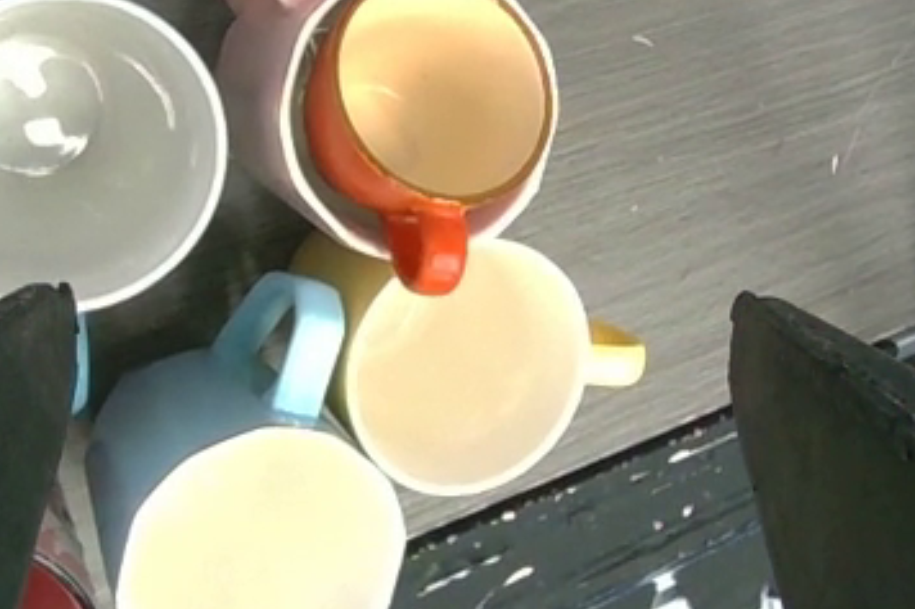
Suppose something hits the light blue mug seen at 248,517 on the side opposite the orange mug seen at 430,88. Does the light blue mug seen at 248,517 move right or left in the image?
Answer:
right
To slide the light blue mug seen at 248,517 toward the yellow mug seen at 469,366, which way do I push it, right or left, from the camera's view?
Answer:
right
